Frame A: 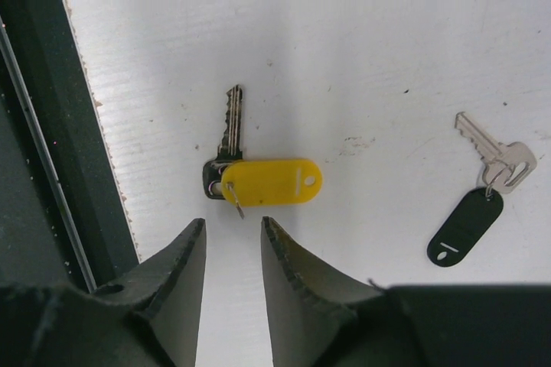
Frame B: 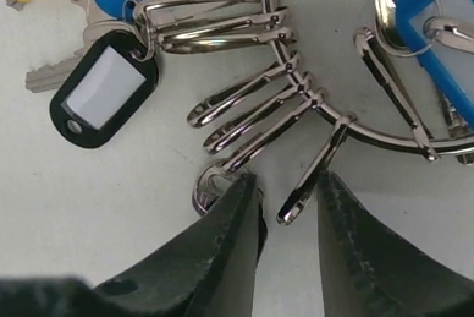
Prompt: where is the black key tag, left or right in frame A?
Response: right

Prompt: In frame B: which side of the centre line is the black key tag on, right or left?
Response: left

